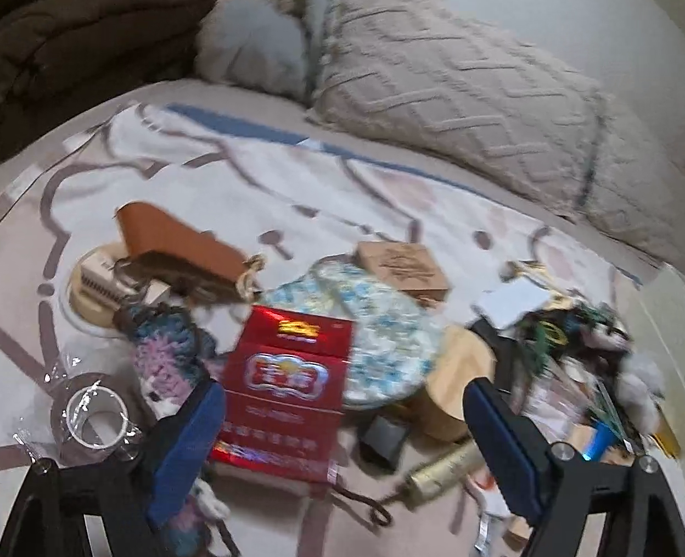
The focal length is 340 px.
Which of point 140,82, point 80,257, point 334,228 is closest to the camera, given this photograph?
point 80,257

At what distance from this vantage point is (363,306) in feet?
0.695

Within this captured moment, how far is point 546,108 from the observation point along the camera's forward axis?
0.576 metres

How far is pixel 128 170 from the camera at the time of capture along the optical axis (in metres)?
0.264

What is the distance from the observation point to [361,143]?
1.944 feet

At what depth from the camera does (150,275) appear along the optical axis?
15.7 centimetres

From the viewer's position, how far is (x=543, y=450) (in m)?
0.066

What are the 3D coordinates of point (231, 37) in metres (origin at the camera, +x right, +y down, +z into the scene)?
(-0.222, -0.491, 0.527)

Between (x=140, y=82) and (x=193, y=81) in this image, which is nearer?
(x=140, y=82)

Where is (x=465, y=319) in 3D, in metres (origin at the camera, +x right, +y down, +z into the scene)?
(0.103, 0.034, 0.269)

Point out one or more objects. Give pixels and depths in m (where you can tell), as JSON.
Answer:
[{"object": "red box", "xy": [285, 382], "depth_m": 0.135}, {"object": "tape roll", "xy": [95, 417], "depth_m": 0.099}, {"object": "brass tube", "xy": [441, 469], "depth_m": 0.154}, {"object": "floral pouch", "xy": [377, 331], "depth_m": 0.197}, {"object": "brown quilt", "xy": [43, 51]}]

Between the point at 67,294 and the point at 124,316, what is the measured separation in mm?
91

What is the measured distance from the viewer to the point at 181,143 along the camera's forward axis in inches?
12.41

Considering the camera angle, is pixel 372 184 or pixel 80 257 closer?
pixel 80 257

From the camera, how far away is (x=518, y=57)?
0.538 metres

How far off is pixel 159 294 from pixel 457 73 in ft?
2.133

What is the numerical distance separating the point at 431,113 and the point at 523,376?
1.762 ft

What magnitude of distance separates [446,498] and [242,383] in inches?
5.05
